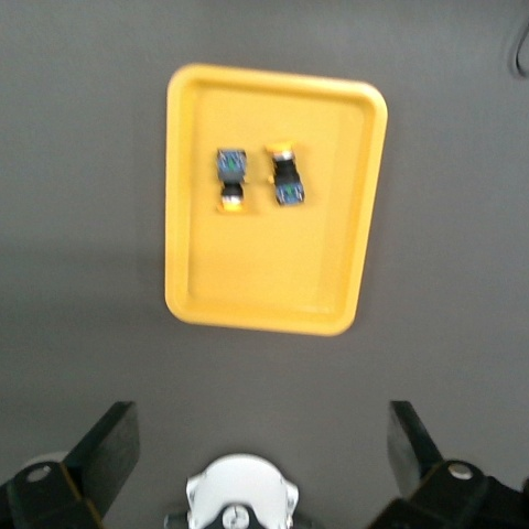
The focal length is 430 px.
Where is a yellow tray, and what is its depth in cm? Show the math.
Pixel: (271, 267)
Edges: (252, 327), (280, 74)
Size in the image = √((280 - 252)² + (327 - 74)²) = 255 px
True size ≈ 33.4 cm
Depth = focal length × true size / size in the image = 430 × 33.4 / 255 = 56.3 cm
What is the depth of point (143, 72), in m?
0.527
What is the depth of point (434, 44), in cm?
51.4
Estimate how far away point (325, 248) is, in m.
0.596
